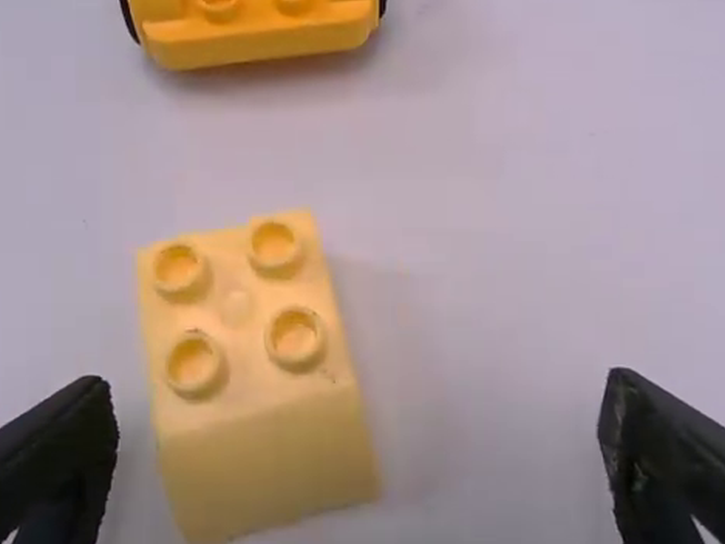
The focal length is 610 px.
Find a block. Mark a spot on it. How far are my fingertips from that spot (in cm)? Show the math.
Where the fingertips would meet: pixel (354, 408), depth ≈ 9.5 cm
Block: pixel (263, 442), depth ≈ 9.0 cm
Ahead = object depth - fingertip depth = 9.0 - 9.5 = -0.5 cm
Right of the fingertips ≈ -1.4 cm
Down from the fingertips ≈ 0.4 cm
Distance = sqrt(ahead^2 + right^2 + down^2) = sqrt((-0.5)^2 + (-1.4)^2 + 0.4^2) = 1.5 cm
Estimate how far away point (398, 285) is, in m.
0.124
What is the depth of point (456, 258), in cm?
12.7
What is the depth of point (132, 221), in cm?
13.1
